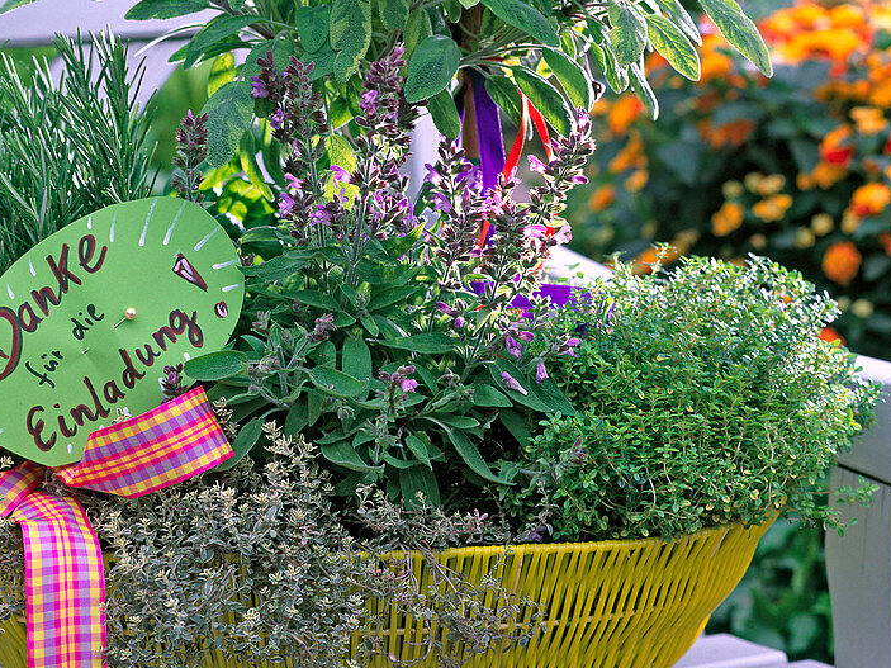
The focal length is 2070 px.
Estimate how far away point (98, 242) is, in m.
1.156
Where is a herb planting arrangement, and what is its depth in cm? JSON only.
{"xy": [374, 306], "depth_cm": 115.0}
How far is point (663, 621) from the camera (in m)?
1.165
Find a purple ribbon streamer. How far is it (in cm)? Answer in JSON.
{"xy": [487, 133], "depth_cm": 128.4}
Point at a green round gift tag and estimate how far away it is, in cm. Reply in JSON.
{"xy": [98, 323], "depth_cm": 114.8}
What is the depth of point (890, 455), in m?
1.262
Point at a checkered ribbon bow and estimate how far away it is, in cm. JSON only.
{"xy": [46, 554], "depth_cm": 108.7}
